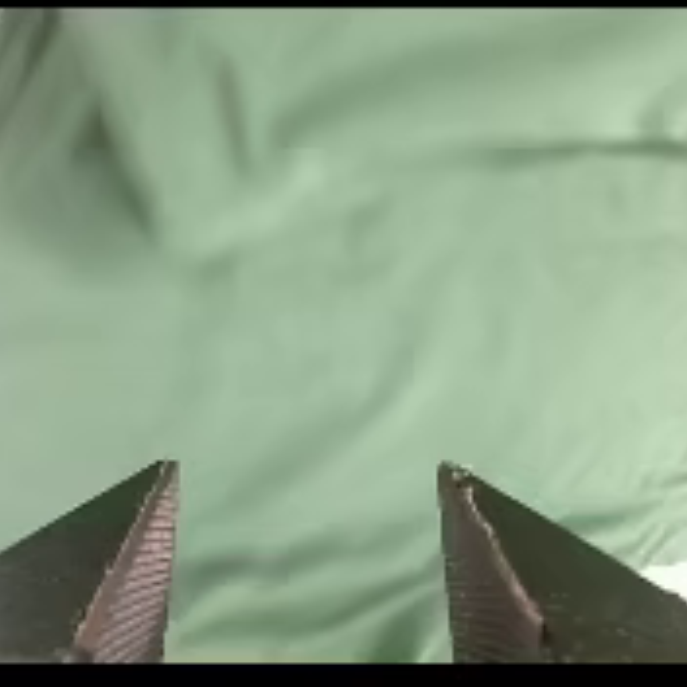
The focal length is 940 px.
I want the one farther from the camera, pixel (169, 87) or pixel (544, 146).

pixel (544, 146)

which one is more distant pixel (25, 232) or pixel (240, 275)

pixel (240, 275)

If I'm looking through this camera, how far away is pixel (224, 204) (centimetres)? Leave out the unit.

24.6

